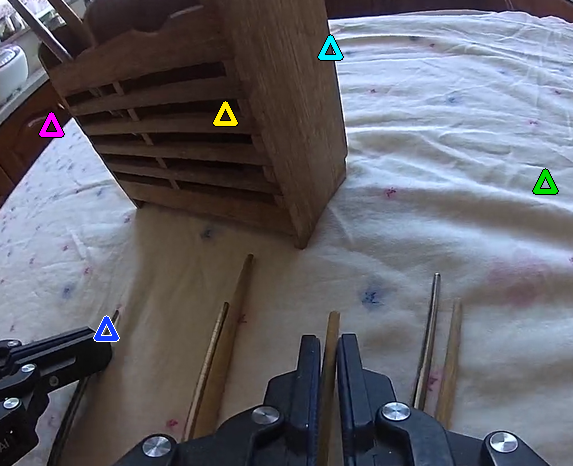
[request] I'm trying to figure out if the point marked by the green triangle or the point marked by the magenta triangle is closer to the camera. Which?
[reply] The point marked by the green triangle.
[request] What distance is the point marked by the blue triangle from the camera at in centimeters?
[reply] Approx. 17.1cm.
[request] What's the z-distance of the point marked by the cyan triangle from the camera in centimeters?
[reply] Approx. 14.4cm.
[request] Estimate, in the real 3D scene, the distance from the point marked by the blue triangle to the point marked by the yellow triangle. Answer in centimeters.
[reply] Approx. 12.9cm.
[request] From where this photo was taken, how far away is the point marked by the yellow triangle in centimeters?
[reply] Approx. 12.6cm.
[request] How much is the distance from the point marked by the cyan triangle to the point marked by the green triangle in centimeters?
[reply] Approx. 13.3cm.
